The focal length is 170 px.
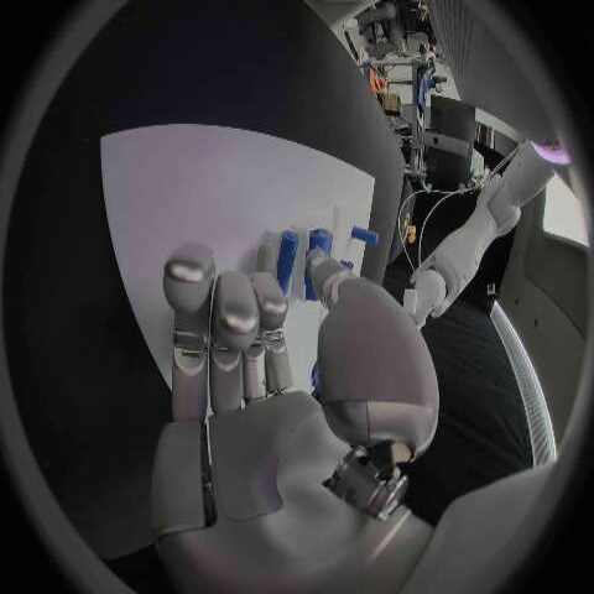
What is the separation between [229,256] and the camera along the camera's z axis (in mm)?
122

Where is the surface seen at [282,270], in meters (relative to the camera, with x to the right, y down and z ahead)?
(-0.009, -0.019, 0.155)

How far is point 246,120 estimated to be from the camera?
95 mm

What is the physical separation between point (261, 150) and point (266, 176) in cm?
1.8

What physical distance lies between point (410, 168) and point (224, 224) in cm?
130.1

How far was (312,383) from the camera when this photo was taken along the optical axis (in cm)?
35.3

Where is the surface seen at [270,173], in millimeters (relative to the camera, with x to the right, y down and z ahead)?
(-19, -82, 124)

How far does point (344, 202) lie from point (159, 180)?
0.224 metres

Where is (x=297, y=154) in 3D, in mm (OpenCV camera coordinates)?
(5, -109, 138)

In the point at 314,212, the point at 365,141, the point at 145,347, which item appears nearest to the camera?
the point at 145,347

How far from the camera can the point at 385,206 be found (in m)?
0.403

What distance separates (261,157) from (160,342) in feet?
0.445

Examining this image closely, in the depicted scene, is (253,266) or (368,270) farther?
(368,270)

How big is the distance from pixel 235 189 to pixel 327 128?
134mm

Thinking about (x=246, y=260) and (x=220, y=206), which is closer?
(x=220, y=206)

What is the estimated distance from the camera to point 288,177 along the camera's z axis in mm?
140

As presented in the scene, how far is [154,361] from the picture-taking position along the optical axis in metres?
0.096

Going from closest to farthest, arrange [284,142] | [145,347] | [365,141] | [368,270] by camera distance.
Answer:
[145,347]
[284,142]
[365,141]
[368,270]

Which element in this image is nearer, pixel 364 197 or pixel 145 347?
pixel 145 347

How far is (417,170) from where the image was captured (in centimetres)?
81.5

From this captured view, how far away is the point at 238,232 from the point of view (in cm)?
12.1

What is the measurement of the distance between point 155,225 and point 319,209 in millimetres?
165

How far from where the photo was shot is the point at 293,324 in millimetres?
217
